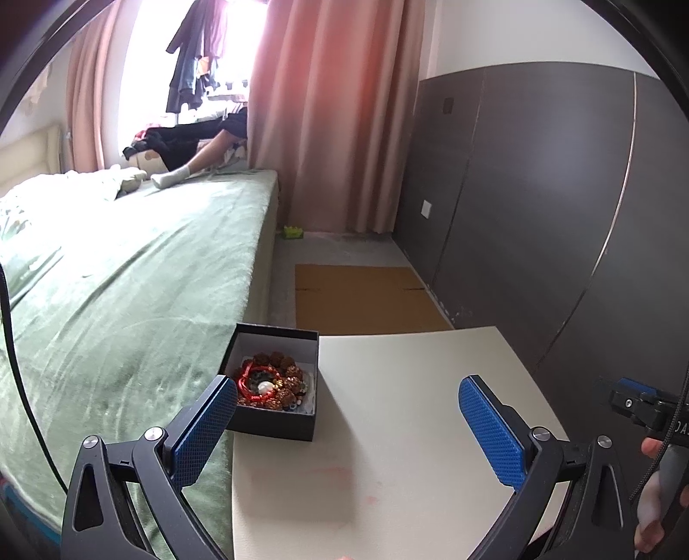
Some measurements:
The spot at pixel (431,103) sits 115 cm from the camera.
Between the spot at pixel (333,131) and the spot at pixel (463,105), the object deeper in the scene is the spot at pixel (333,131).
The spot at pixel (256,192) lies at roughly 100 cm from the camera.
The depth of the spot at pixel (500,296) is 84 cm.
